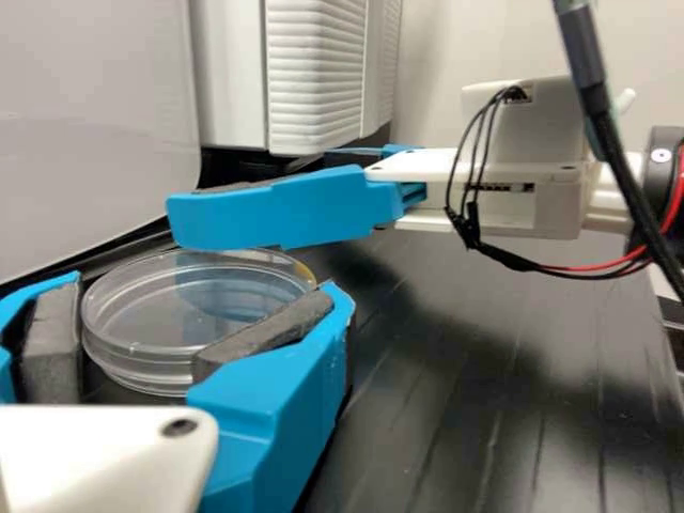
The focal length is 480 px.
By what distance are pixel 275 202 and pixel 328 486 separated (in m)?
0.124

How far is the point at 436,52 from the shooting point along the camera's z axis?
2.225 feet

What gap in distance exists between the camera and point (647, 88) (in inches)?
21.63

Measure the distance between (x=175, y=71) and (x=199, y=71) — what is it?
4.8cm

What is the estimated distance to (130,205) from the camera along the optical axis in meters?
0.298

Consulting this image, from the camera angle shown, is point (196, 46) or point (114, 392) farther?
point (196, 46)

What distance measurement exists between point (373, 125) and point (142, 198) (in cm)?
32.0

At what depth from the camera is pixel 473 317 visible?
8.72 inches

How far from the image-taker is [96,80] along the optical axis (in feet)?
0.846

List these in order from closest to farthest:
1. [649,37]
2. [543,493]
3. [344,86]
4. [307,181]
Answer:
[543,493], [307,181], [344,86], [649,37]

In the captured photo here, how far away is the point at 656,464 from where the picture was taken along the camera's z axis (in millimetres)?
141

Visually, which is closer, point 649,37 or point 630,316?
point 630,316

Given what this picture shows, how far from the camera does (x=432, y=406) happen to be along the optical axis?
0.161 metres

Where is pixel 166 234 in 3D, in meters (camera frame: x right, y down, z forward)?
(-0.116, -0.012, 0.324)

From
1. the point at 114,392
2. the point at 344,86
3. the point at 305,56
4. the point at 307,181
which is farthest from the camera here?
the point at 344,86

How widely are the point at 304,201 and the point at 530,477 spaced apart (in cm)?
13.7

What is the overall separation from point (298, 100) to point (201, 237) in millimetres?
179

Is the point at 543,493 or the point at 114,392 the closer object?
the point at 543,493

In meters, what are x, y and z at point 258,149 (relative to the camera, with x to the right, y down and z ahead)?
(-0.064, -0.082, 0.383)

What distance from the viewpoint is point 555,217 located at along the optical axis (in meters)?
0.192

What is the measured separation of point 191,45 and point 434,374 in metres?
0.276

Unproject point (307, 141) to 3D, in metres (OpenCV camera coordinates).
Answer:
(-0.024, -0.086, 0.372)

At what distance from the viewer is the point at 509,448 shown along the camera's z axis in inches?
5.69
